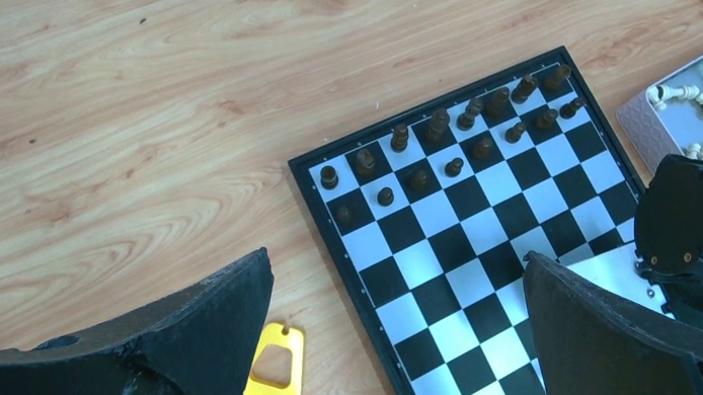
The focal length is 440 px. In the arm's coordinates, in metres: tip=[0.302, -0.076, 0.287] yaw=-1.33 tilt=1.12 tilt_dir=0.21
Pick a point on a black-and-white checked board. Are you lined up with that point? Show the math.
Black-and-white checked board: pixel (427, 250)
Going straight down, the gripper lands at: (375, 291)
Gap right in the picture ≈ 0.048 m
Gap up in the picture ≈ 0.039 m
Picture right, in the arm's axes = (cos(yaw), sin(yaw)) = (cos(-1.33), sin(-1.33)) = (0.238, -0.971)
Picture up, in the arm's axes = (-sin(yaw), cos(yaw)) = (0.971, 0.238)
Move = gap right * picture right + gap up * picture up = 0.048 * (0.238, -0.971) + 0.039 * (0.971, 0.238) = (0.049, -0.037) m
Target = tip + move = (0.302, -0.076) + (0.049, -0.037) = (0.351, -0.113) m
Length of the move = sqrt(0.049^2 + (-0.037)^2) = 0.061 m
Lined up (within 0.02 m)? 0.061 >= 0.02, so no
